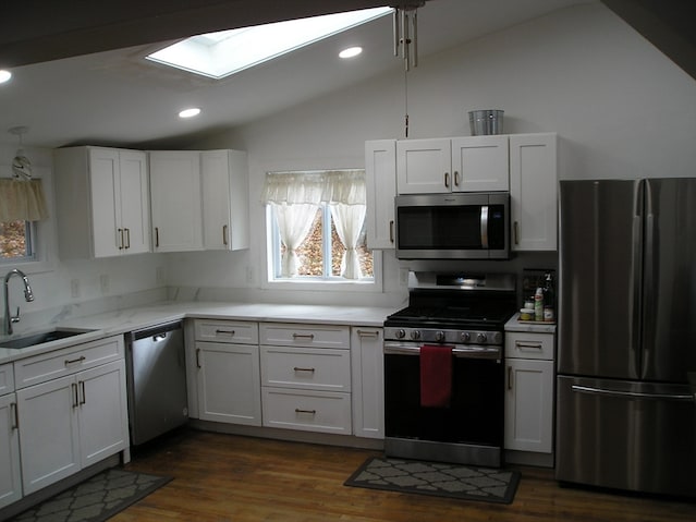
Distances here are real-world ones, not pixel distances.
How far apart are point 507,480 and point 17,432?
2706 millimetres

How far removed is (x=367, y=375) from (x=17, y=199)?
2.45 m

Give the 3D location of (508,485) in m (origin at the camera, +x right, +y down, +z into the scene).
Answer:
(0.91, 1.28, 3.83)

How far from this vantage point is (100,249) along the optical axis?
14.6 ft

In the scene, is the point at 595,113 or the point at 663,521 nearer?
the point at 663,521

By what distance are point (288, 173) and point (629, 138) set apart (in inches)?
94.3

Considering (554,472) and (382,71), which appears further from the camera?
(382,71)

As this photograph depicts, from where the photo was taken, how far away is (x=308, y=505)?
3679mm

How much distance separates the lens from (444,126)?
15.2 ft

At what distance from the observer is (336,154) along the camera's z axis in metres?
4.90

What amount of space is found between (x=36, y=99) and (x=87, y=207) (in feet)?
3.22

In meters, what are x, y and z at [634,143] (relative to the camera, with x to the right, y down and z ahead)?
(1.79, -0.74, 4.20)

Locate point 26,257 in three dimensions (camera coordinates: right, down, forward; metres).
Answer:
(-2.05, -0.02, 4.29)

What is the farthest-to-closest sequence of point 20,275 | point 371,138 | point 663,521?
point 371,138 → point 20,275 → point 663,521

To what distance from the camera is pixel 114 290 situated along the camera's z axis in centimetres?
499

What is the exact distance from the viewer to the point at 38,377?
3.64m

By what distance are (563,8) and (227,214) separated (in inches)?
105

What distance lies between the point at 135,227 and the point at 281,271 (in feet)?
3.75

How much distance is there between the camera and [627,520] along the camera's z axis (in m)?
3.42

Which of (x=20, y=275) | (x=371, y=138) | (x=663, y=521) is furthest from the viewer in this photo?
(x=371, y=138)

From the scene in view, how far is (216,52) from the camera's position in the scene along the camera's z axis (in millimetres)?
3837

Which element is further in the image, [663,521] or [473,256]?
[473,256]

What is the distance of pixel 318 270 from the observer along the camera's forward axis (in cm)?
516
